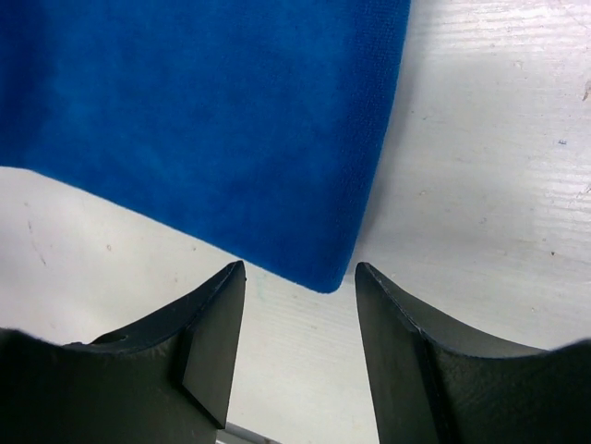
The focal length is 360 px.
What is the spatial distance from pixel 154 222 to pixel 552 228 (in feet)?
0.76

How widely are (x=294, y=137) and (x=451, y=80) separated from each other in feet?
0.24

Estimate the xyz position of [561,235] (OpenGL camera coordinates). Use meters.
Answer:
(0.111, -0.003, -0.154)

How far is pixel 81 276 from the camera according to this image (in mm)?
310

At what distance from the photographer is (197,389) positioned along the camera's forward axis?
0.278ft

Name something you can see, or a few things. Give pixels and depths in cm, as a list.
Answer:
- blue towel [204, 120]: 19.1 cm

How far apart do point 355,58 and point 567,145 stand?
9.1 centimetres

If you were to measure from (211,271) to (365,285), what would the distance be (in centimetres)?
14.2

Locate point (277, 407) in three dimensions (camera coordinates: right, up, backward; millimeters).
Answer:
(-19, -135, -273)

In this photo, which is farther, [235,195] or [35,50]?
[35,50]

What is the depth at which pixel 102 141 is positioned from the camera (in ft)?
0.74

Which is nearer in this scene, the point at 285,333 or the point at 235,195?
the point at 235,195

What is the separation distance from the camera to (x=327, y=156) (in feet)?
0.56

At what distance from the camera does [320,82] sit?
0.521ft

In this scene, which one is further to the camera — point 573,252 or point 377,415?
point 573,252

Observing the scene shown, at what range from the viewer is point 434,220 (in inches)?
6.84

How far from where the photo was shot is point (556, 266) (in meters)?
0.16

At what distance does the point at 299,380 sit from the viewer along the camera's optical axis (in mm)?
252
